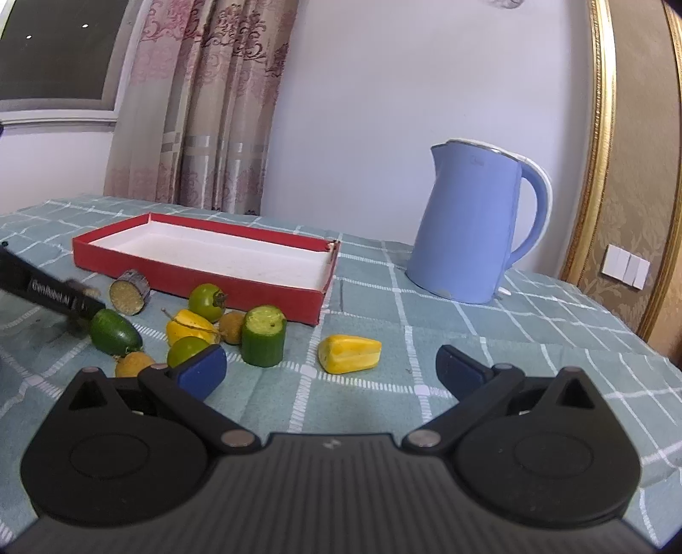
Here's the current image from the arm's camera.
Question: Measure the yellow fruit located at 339,353 for me, longest side.
Answer: At full length, the yellow fruit located at 339,353 measures close to 5.0 centimetres.

Question: I want to know how far the brownish-yellow round fruit located at 230,324 is from the camera.
Answer: The image puts the brownish-yellow round fruit located at 230,324 at a depth of 24.0 centimetres.

Question: What's the range from the camera to the blue kettle?
Answer: The scene depth at the blue kettle is 42.0 centimetres.

Question: Give me the range from the camera to the yellow fruit located at 339,353.
Answer: Looking through the camera, the yellow fruit located at 339,353 is about 23.1 centimetres away.

